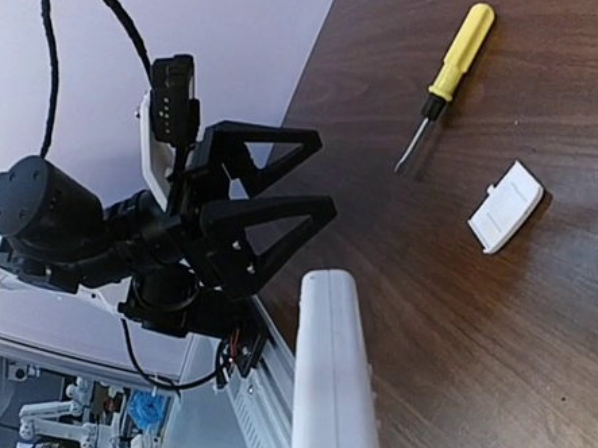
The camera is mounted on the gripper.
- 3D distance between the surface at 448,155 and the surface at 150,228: 21.3 cm
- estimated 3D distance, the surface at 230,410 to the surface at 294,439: 50.8 cm
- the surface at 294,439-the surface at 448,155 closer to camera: The surface at 294,439
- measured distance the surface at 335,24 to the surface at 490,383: 55.1 cm
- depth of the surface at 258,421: 45.3 cm
